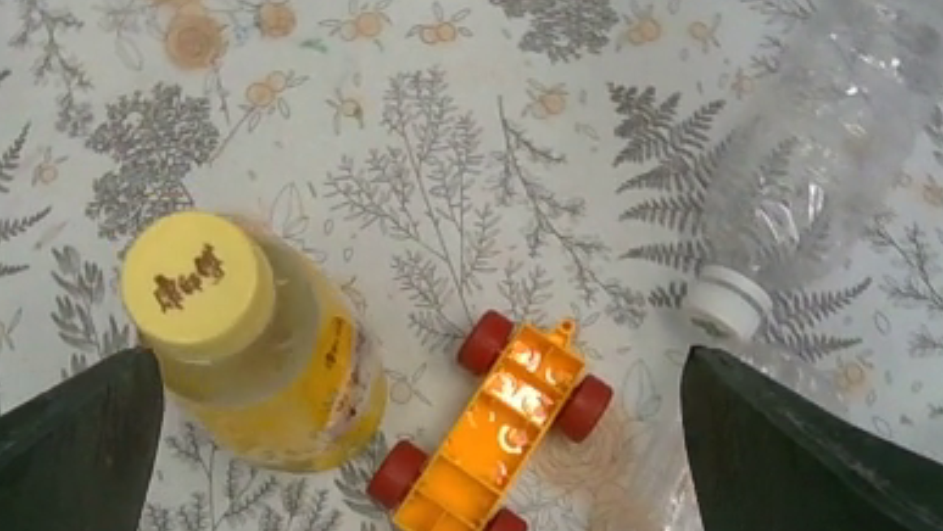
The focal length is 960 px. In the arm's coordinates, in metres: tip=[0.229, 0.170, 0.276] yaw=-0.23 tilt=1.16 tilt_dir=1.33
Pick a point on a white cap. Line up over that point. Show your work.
White cap: pixel (724, 303)
Where the gripper would land: (411, 466)
Offset right in the picture ≈ 0.121 m
Offset up in the picture ≈ 0.061 m
Picture right, in the arm's axes = (cos(yaw), sin(yaw)) = (cos(-0.23), sin(-0.23)) = (0.974, -0.228)
Picture up, in the arm's axes = (-sin(yaw), cos(yaw)) = (0.228, 0.974)
Move = offset right · picture right + offset up · picture up = 0.121 · (0.974, -0.228) + 0.061 · (0.228, 0.974) = (0.132, 0.032) m
Target = tip + move = (0.229, 0.170) + (0.132, 0.032) = (0.361, 0.202) m
Length of the move = √(0.132² + 0.032²) = 0.136 m
Lined up to begin with (within 0.02 m)? 0.136 ≥ 0.02, so no
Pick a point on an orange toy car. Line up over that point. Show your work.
Orange toy car: pixel (447, 498)
Where the gripper would land: (411, 466)
Offset right in the picture ≈ 0.014 m
Offset up in the picture ≈ -0.011 m
Picture right, in the arm's axes = (cos(yaw), sin(yaw)) = (cos(-0.23), sin(-0.23)) = (0.974, -0.228)
Picture up, in the arm's axes = (-sin(yaw), cos(yaw)) = (0.228, 0.974)
Move = offset right · picture right + offset up · picture up = 0.014 · (0.974, -0.228) + (-0.011) · (0.228, 0.974) = (0.011, -0.014) m
Target = tip + move = (0.229, 0.170) + (0.011, -0.014) = (0.240, 0.156) m
Length of the move = √(0.011² + (-0.014)²) = 0.018 m
Lined up to begin with (within 0.02 m)? 0.018 < 0.02, so yes
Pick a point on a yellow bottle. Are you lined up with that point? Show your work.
Yellow bottle: pixel (264, 347)
Where the gripper would land: (411, 466)
Offset right in the picture ≈ -0.034 m
Offset up in the picture ≈ 0.016 m
Picture right, in the arm's axes = (cos(yaw), sin(yaw)) = (cos(-0.23), sin(-0.23)) = (0.974, -0.228)
Picture up, in the arm's axes = (-sin(yaw), cos(yaw)) = (0.228, 0.974)
Move = offset right · picture right + offset up · picture up = -0.034 · (0.974, -0.228) + 0.016 · (0.228, 0.974) = (-0.029, 0.023) m
Target = tip + move = (0.229, 0.170) + (-0.029, 0.023) = (0.200, 0.193) m
Length of the move = √((-0.029)² + 0.023²) = 0.037 m
Lined up (within 0.02 m)? 0.037 ≥ 0.02, so no
